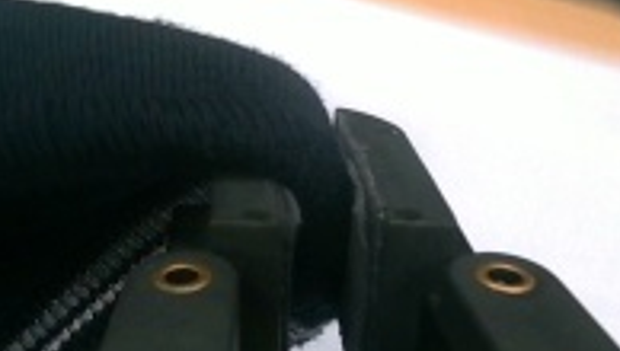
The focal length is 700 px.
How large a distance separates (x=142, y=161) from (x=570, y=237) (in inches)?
8.30

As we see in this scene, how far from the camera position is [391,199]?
8.6 cm

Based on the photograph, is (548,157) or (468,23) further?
(468,23)

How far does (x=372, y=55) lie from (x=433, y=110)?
0.041 metres

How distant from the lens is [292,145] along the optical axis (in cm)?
9.3

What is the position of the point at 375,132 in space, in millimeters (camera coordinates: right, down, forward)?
(10, -7, 108)

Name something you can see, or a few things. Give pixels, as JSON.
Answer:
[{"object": "zipper", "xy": [100, 285]}]

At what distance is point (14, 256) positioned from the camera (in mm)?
108

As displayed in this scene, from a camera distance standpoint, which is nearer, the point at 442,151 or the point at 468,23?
the point at 442,151

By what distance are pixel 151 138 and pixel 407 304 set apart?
0.039 metres

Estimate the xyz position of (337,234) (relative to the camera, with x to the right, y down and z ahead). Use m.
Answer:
(0.003, 0.008, 0.096)

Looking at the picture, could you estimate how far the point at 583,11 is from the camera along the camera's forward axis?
0.402 metres

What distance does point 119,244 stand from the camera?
102 millimetres

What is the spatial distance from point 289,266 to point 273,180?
0.048 feet

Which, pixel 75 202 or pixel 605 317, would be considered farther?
pixel 605 317

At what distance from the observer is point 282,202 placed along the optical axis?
0.287 ft

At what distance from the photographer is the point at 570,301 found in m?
0.071

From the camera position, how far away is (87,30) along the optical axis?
10.3cm
